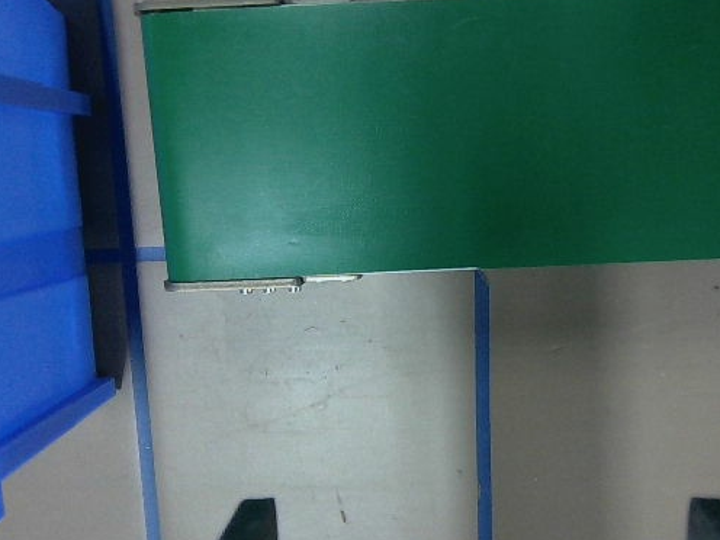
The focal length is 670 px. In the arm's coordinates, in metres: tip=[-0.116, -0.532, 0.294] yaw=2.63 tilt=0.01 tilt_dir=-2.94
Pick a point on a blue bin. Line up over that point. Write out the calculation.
Blue bin: pixel (34, 383)
Where the gripper would land: (454, 306)
Gap right in the image ~ -0.247 m
Gap up in the image ~ -0.028 m
Image right, in the arm's axes = (cos(yaw), sin(yaw)) = (cos(2.63), sin(2.63)) = (-0.872, 0.490)
Image up, in the arm's axes = (-sin(yaw), cos(yaw)) = (-0.490, -0.872)
Move = gap right * image right + gap up * image up = -0.247 * (-0.872, 0.490) + (-0.028) * (-0.490, -0.872) = (0.229, -0.097) m
Target = tip + move = (-0.116, -0.532) + (0.229, -0.097) = (0.113, -0.629) m
Length of the move = sqrt(0.229**2 + (-0.097)**2) = 0.249 m
Lined up before moving (within 0.02 m)? 0.249 >= 0.02, so no
